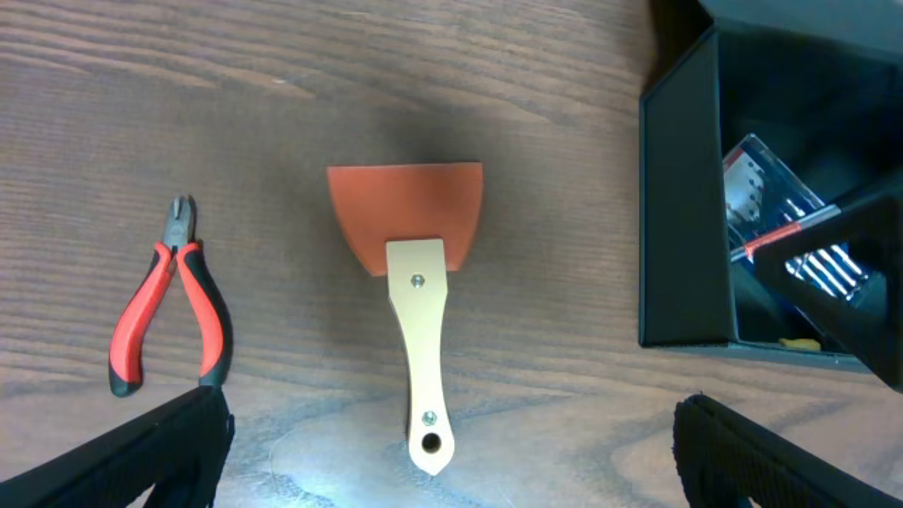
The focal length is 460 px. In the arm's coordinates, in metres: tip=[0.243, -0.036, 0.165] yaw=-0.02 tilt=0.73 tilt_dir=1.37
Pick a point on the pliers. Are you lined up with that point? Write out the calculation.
Pliers: at (179, 247)
Going straight down, the gripper lands at: (405, 392)
Error right in the image ≈ -0.128 m
Error up in the image ≈ 0.076 m
Image right, in the arm's axes = (cos(yaw), sin(yaw)) = (cos(-0.02), sin(-0.02)) = (1.000, -0.020)
Image up, in the arm's axes = (-sin(yaw), cos(yaw)) = (0.020, 1.000)
Move = error right · image right + error up · image up = -0.128 · (1.000, -0.020) + 0.076 · (0.020, 1.000) = (-0.126, 0.079) m
Target = tip + move = (0.243, -0.036) + (-0.126, 0.079) = (0.117, 0.043) m
Length of the move = √((-0.126)² + 0.079²) = 0.149 m
Lined up (within 0.02 m)? 0.149 ≥ 0.02, so no
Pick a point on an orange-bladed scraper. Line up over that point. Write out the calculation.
Orange-bladed scraper: at (405, 205)
Going straight down, the gripper lands at: (405, 392)
Error right in the image ≈ -0.003 m
Error up in the image ≈ 0.109 m
Image right, in the arm's axes = (cos(yaw), sin(yaw)) = (cos(-0.02), sin(-0.02)) = (1.000, -0.020)
Image up, in the arm's axes = (-sin(yaw), cos(yaw)) = (0.020, 1.000)
Move = error right · image right + error up · image up = -0.003 · (1.000, -0.020) + 0.109 · (0.020, 1.000) = (-0.001, 0.109) m
Target = tip + move = (0.243, -0.036) + (-0.001, 0.109) = (0.242, 0.073) m
Length of the move = √((-0.001)² + 0.109²) = 0.109 m
Lined up before moving (within 0.02 m)? 0.109 ≥ 0.02, so no
